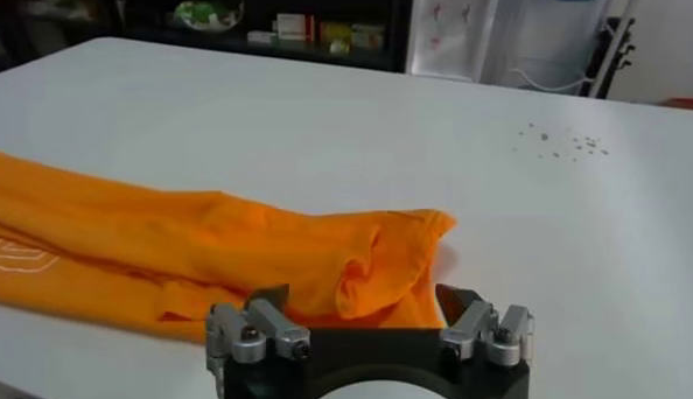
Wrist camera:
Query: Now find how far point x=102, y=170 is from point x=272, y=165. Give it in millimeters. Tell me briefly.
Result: I get 190 mm.
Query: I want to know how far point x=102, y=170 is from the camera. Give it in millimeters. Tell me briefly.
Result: Maybe 430 mm.
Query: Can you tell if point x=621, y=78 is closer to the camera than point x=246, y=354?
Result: No
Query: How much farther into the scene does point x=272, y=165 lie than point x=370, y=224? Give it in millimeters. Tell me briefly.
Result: About 112 mm.
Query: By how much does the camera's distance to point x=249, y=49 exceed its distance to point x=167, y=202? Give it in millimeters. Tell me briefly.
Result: 1418 mm more distance.
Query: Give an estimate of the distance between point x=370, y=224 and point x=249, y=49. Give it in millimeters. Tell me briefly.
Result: It's about 1679 mm.
